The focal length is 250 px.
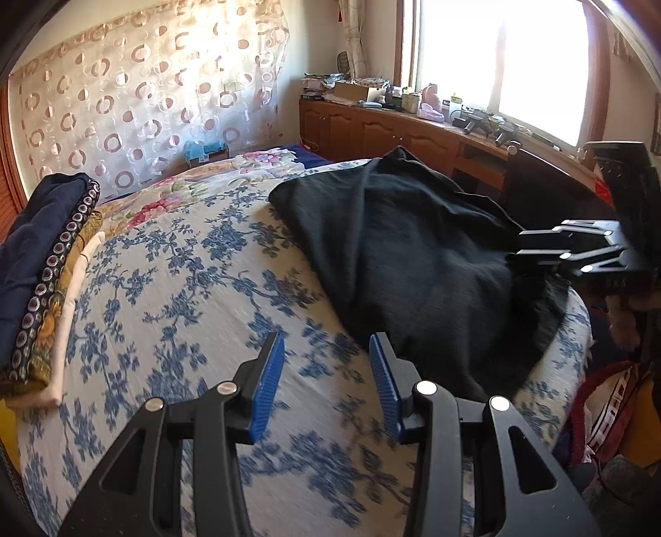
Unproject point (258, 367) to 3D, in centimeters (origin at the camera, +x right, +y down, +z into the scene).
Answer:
(-2.6, 3.5, 8.8)

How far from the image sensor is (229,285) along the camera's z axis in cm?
21.7

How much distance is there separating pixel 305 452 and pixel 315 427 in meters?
0.017

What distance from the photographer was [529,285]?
171 mm

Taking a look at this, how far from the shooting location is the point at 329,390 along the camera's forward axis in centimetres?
15.4

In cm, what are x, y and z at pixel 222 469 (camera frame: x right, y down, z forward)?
(-2.5, 4.7, 4.3)

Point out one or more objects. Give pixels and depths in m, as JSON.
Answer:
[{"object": "black garment", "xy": [413, 256], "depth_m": 0.232}, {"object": "blue-flowered bedspread", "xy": [186, 289], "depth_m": 0.210}, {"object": "wooden cabinet", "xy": [393, 132], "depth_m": 1.293}]

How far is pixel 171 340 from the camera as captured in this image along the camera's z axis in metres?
0.172

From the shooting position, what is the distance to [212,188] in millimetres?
979

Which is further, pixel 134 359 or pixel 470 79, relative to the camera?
pixel 470 79

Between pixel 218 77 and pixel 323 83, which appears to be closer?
pixel 218 77

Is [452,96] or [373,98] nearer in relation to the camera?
[452,96]

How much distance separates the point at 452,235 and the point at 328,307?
16.0 centimetres

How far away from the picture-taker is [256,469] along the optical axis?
0.370ft

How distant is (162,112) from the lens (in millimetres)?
1235

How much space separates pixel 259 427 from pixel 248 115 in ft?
6.979

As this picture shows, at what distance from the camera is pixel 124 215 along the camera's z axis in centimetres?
84.1

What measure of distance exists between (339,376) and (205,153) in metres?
1.887
